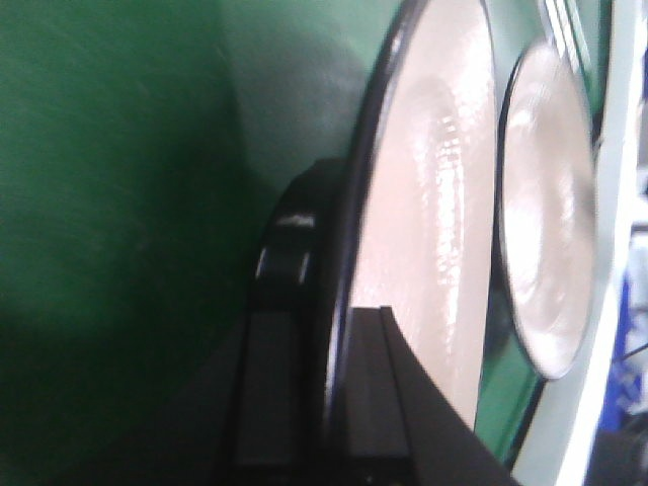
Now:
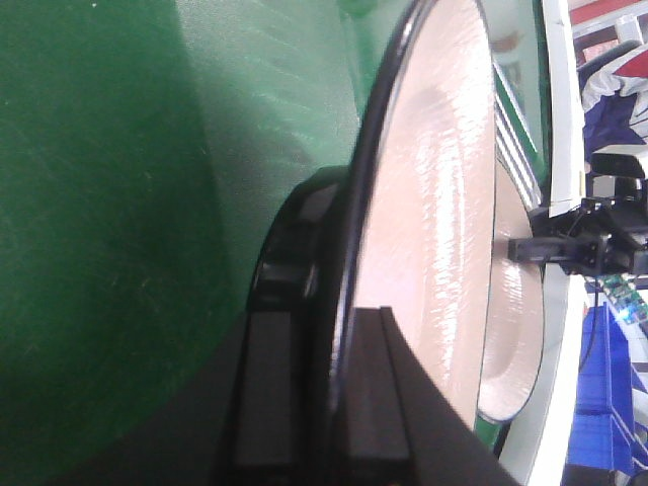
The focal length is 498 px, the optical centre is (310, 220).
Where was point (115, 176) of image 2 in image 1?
[93, 89]
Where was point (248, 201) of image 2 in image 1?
[280, 132]
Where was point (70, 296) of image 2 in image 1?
[25, 270]
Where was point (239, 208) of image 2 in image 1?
[268, 140]
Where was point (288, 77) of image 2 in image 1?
out of view
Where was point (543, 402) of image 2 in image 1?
[584, 364]
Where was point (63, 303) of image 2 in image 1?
[14, 281]
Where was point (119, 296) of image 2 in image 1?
[102, 266]
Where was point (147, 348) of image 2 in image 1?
[142, 337]
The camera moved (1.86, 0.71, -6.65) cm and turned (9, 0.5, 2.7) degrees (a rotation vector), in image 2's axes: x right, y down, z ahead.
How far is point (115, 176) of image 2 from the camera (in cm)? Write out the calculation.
Match in image 1: (93, 89)
Lens distortion: small
With the camera's turn undone = (93, 89) rotated by (-9, -0.5, -2.7) degrees = (90, 180)
Shift in x = 90 − 115 = -25 px
Pixels from centre = 90 − 310 = -220 px
Depth = (focal length × move right − pixels from centre × move ahead) ÷ shift = (498 × 1.86 − (-220) × (-6.65)) ÷ (-25) = (926.28 − 1463) ÷ (-25) = -536.72 ÷ (-25) = 21.5 cm
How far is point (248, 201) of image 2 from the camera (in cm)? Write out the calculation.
Match in image 1: (280, 132)
Lens distortion: small
With the camera's turn undone = (280, 132) rotated by (-9, -0.5, -2.7) degrees = (274, 213)
Shift in x = 274 − 248 = 26 px
Pixels from centre = 274 − 310 = -36 px
Depth = (focal length × move right − pixels from centre × move ahead) ÷ shift = (498 × 1.86 − (-36) × (-6.65)) ÷ 26 = (926.28 − 239.4) ÷ 26 = 686.88 ÷ 26 = 26.4 cm
